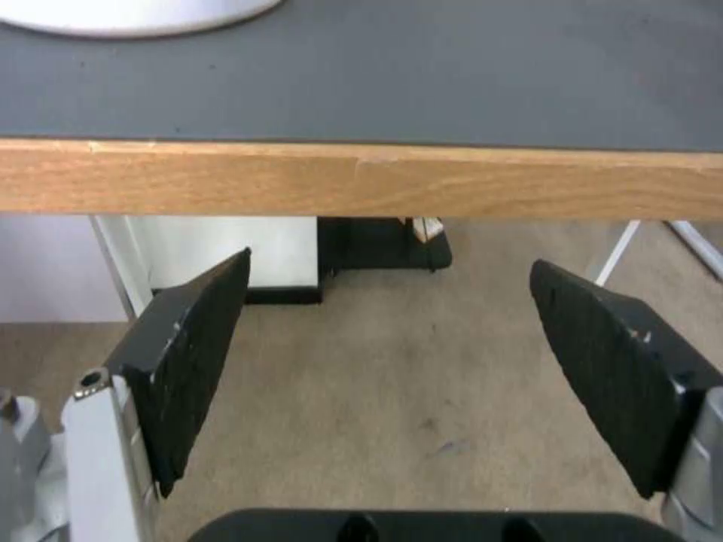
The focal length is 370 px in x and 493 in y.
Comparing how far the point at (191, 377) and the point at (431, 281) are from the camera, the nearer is the point at (191, 377).
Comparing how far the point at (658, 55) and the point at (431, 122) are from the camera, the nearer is the point at (431, 122).
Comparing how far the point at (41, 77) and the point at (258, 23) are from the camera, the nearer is the point at (41, 77).
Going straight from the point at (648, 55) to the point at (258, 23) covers 23.9 cm.
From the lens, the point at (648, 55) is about 22.6 cm away.
